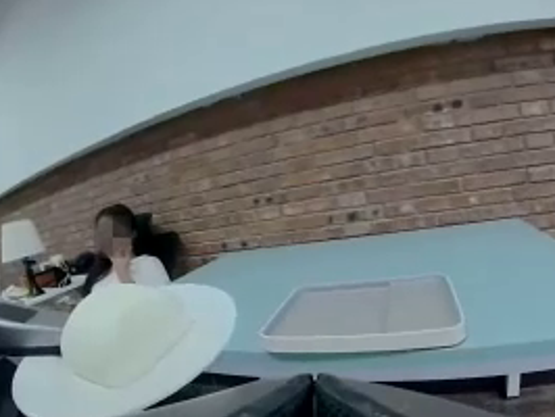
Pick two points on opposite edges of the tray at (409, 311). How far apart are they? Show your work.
Real size ≈ 33.0 cm
Opposite edges: (266, 326), (460, 309)
Size in the image = √((460 - 266)² + (326 - 309)²) = 195 px
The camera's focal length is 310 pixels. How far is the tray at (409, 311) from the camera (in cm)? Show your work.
Distance from the camera = focal length × real size / size in the image = 310 × 33.0 / 195 = 52.5 cm
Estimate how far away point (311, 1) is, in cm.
103.1
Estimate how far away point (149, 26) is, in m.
1.240
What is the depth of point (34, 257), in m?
1.226
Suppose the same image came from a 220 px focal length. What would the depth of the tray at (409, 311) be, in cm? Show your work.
Distance from the camera = focal length × real size / size in the image = 220 × 33.0 / 195 = 37.2 cm
